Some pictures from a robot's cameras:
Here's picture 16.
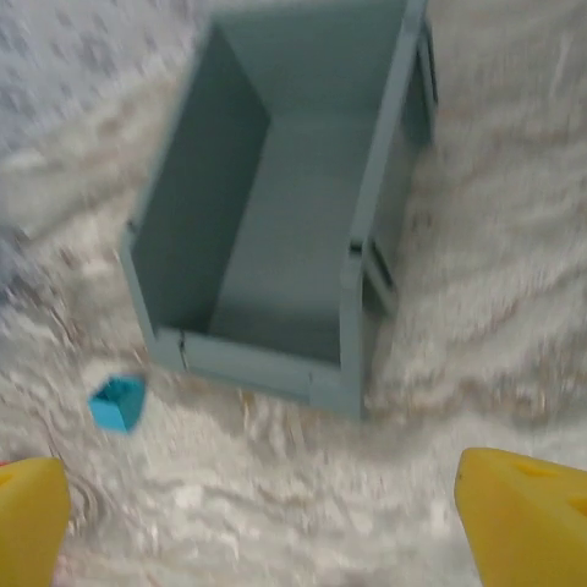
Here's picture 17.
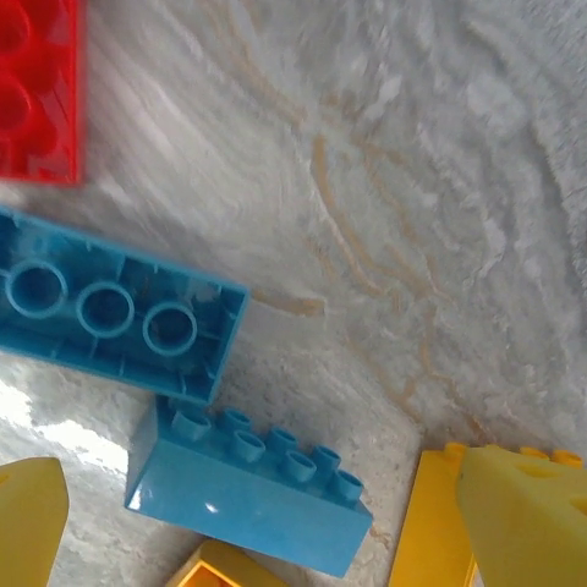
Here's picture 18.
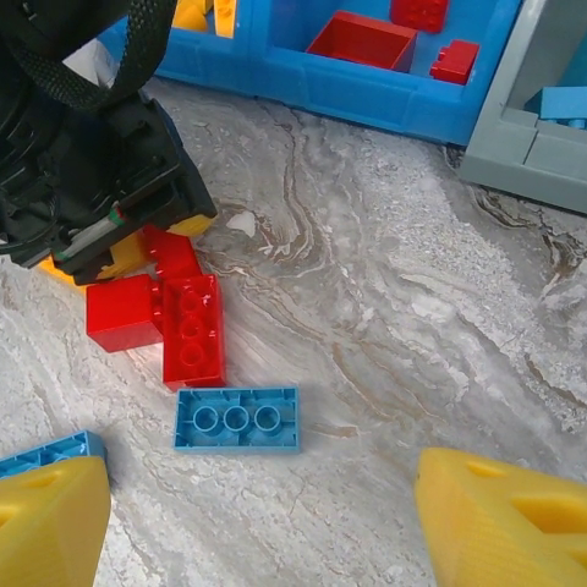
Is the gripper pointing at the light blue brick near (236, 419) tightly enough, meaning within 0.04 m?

no

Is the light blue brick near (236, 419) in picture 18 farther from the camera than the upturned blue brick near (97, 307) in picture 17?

yes

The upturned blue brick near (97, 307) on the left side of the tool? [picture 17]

yes

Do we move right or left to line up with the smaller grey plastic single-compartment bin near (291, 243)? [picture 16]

right

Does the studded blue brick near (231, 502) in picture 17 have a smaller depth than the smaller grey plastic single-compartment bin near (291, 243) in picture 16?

yes

